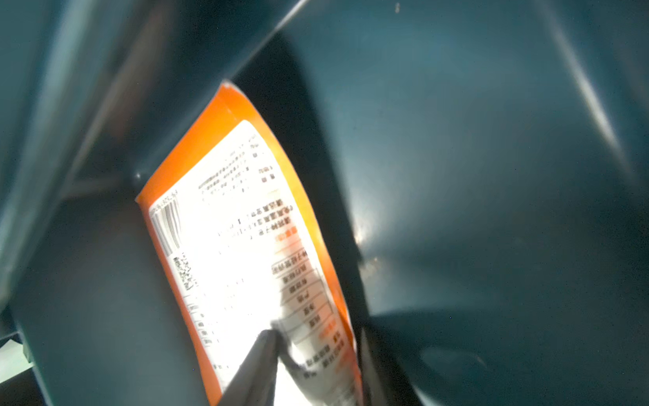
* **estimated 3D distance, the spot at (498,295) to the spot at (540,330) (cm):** 1.2
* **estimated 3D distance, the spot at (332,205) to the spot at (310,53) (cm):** 4.6
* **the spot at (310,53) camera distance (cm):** 7.9
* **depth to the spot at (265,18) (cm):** 7.9
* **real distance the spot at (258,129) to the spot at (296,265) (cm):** 4.3
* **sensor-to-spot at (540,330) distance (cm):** 7.3
